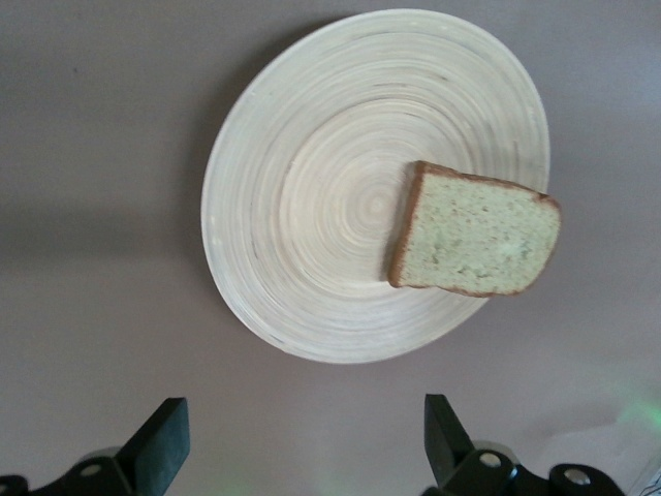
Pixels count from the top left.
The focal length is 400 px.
(1) Would you say pixel 576,236 lies more than 10 inches from where the camera is? Return a boolean.
Solution: true
(2) Could you estimate how far pixel 241,184 is from the camera? Answer in inches.
Solution: 11.4
(3) I'm wondering how far pixel 164,154 is from pixel 385,213. Answer in inches.
Solution: 7.4
(4) what is distance of pixel 615,415 to the camera
Answer in inches.
Solution: 28.6
(5) Pixel 277,106 — depth? Answer in inches.
Solution: 10.7
(6) How far does the camera sit from pixel 389,49? Answer in inches.
Solution: 11.0
